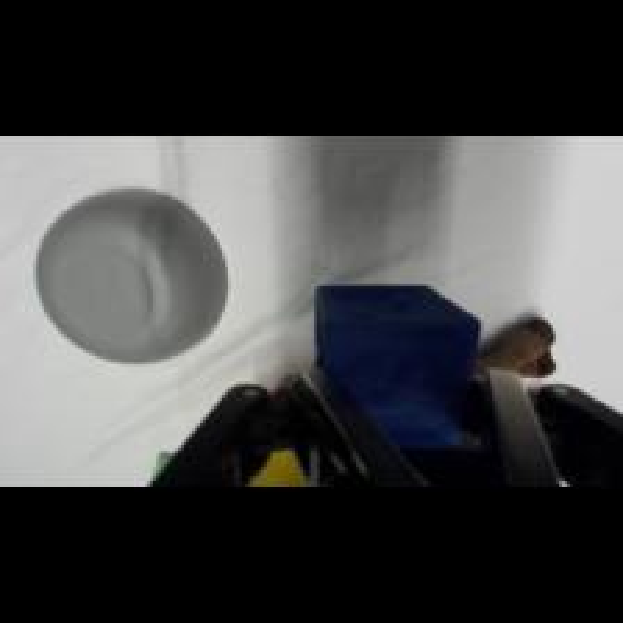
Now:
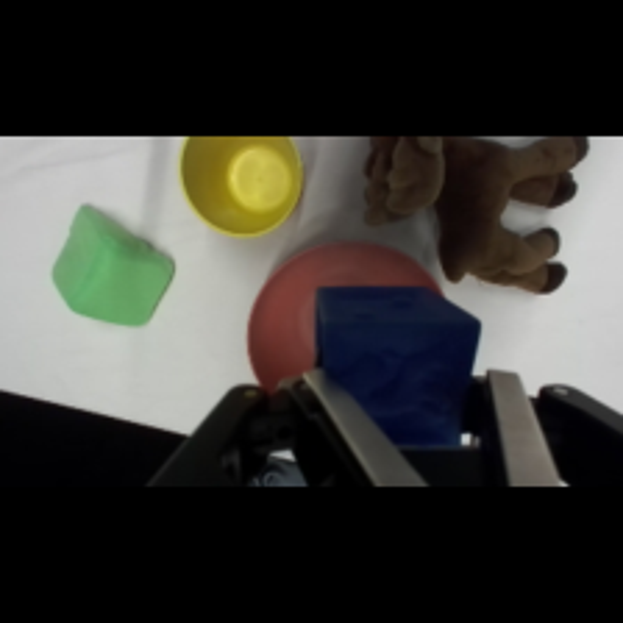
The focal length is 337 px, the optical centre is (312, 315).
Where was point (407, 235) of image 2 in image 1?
hidden
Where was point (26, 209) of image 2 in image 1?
[117, 467]
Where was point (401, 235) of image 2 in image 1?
hidden
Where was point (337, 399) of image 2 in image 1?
on the gripper
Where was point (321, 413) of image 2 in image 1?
on the gripper
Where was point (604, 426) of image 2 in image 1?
on the gripper
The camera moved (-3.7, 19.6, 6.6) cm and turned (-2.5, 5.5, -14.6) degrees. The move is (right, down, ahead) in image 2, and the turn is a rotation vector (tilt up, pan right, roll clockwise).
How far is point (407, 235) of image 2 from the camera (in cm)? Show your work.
Match in image 1: hidden, so can't triangulate
Estimated depth ≈ 32.3 cm
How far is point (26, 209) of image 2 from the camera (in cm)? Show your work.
Match in image 1: (117, 467)
Lens distortion: small
Corrected for the turn = (117, 467) rotated by (2.5, -5.5, 14.6) degrees = (42, 399)
Disparity in y = 399 - 209 = 190 px
Pixels from centre = 399 - 315 = 84 px
Depth = (focal length · move down - pixels from centre · move ahead) / disparity = (337 · 19.6 - 84 · 6.6) / 190 = (6605.2 - 554.4) / 190 = 6050.8 / 190 = 31.8 cm
